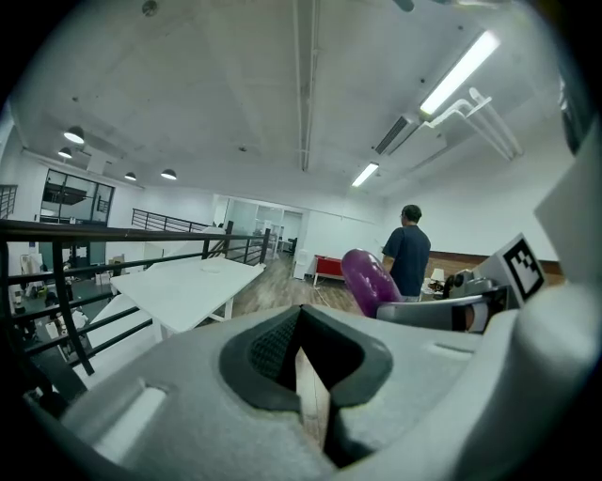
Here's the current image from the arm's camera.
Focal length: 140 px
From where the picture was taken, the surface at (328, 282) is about 419.0 centimetres away.
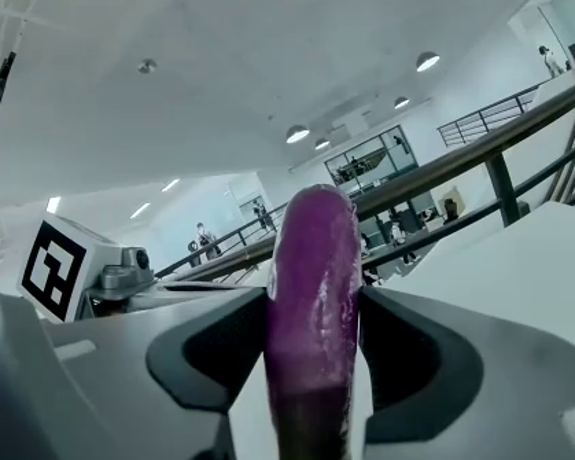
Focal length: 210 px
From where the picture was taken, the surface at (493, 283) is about 32.0 centimetres away.
